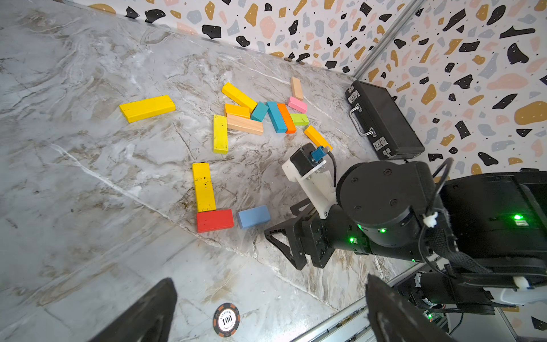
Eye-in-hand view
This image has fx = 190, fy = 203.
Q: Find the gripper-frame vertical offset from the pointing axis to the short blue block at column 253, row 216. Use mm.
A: 135 down
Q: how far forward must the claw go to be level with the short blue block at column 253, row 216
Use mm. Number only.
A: 229
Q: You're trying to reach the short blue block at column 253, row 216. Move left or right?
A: left
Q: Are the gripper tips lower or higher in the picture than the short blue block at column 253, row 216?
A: lower
